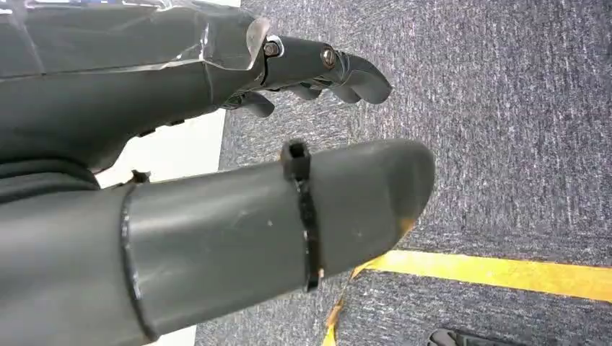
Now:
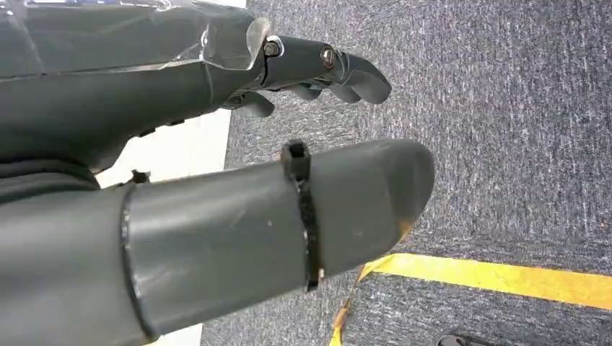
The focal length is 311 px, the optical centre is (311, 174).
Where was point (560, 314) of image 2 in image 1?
[546, 305]
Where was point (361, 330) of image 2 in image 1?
[355, 327]
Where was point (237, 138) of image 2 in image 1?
[231, 140]
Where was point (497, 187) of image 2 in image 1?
[485, 183]
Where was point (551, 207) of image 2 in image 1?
[537, 202]
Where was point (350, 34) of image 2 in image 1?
[342, 37]
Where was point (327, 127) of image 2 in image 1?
[320, 128]
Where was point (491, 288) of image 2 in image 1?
[481, 282]
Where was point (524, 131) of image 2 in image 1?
[510, 128]
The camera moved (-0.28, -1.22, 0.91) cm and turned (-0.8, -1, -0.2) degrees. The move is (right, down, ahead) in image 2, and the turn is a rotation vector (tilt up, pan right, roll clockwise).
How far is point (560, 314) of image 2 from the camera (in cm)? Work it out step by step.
In image 1: (546, 305)
Lens distortion: small
Corrected for the turn = (546, 305) rotated by (0.8, 1, 0.2) degrees = (553, 302)
Parallax in y = 302 - 314 = -12 px
Pixels from centre = 302 - 174 = 128 px
Depth = (focal length × move down - pixels from centre × move ahead) / parallax = (311 × (-1.22) - 128 × 0.91) / (-12) = (-379.42 - 116.48) / (-12) = -495.9 / (-12) = 41.3 cm
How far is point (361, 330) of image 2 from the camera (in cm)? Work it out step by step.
In image 1: (355, 327)
Lens distortion: small
Corrected for the turn = (355, 327) rotated by (0.8, 1, 0.2) degrees = (360, 322)
Parallax in y = 322 - 330 = -8 px, too small to triangulate
Estimated depth ≈ 62.0 cm
